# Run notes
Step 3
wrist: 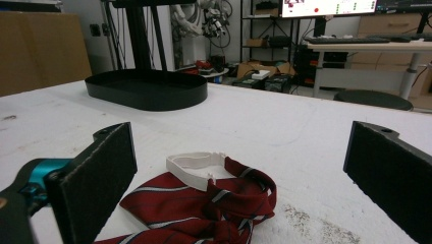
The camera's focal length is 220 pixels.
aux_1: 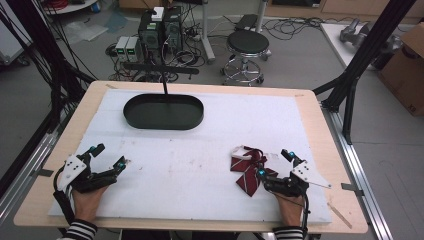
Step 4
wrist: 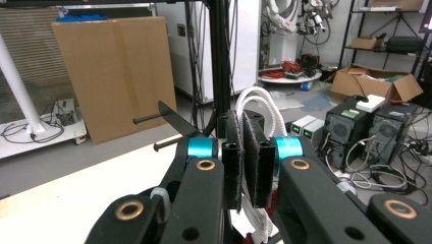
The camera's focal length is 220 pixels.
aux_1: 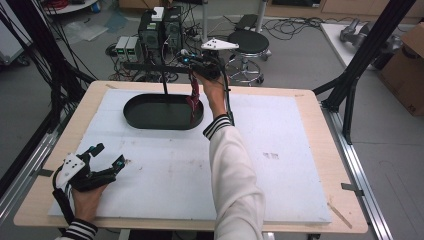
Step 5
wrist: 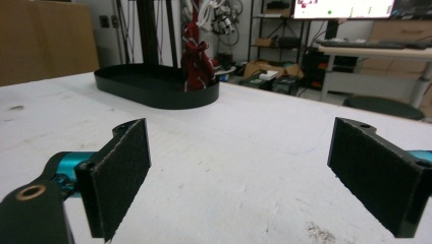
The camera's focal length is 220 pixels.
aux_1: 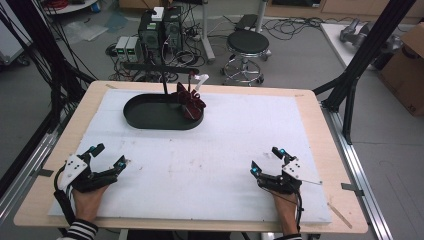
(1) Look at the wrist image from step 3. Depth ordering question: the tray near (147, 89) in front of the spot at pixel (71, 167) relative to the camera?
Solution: No
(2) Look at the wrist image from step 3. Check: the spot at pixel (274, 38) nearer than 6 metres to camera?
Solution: Yes
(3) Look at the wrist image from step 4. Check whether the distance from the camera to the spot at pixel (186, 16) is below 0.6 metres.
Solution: No
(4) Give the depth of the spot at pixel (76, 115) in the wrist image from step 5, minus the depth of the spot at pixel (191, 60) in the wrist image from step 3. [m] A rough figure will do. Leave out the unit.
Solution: -2.9
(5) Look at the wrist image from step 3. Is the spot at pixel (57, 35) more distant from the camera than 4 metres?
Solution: No
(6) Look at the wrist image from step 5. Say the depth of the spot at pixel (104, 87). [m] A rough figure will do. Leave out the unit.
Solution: 0.4
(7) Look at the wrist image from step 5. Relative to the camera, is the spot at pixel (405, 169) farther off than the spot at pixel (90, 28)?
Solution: No
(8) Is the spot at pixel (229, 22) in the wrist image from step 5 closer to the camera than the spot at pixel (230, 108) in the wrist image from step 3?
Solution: No
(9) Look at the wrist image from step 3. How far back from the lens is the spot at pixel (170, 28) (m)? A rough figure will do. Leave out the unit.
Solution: 2.6
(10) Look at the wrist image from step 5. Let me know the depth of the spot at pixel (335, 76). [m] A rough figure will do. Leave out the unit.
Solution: 1.7
